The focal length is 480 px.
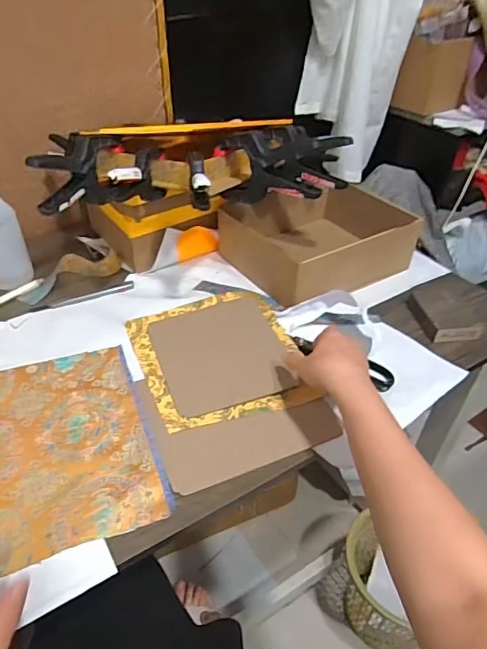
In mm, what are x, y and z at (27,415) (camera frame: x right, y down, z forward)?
(-276, 117, 590)

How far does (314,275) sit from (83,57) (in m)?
0.57

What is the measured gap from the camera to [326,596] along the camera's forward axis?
3.533ft

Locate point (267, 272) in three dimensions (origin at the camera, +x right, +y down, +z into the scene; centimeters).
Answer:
(3.6, -7.9, 77.5)

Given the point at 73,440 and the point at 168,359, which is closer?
the point at 73,440

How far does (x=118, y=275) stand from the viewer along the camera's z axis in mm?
842

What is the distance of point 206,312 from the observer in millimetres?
750

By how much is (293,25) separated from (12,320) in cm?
86.5

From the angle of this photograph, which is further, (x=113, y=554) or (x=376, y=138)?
(x=376, y=138)

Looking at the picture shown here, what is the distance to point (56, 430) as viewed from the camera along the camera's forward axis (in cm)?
57.4

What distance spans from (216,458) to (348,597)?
74.7cm

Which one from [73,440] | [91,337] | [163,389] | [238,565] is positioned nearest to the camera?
[73,440]

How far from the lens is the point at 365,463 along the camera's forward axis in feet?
1.46

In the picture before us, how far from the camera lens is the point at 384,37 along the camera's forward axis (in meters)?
1.17

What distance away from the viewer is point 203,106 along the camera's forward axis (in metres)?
1.12

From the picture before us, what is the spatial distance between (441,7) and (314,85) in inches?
11.63

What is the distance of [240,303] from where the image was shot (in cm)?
76.2

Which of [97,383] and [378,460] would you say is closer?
[378,460]

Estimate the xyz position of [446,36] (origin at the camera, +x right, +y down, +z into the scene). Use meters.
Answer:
(0.447, -0.635, 1.190)

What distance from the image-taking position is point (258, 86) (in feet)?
3.79

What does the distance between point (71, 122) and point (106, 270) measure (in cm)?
30.4

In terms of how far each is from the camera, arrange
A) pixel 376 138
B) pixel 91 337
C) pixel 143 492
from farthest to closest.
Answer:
1. pixel 376 138
2. pixel 91 337
3. pixel 143 492

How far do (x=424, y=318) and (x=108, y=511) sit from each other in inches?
20.83
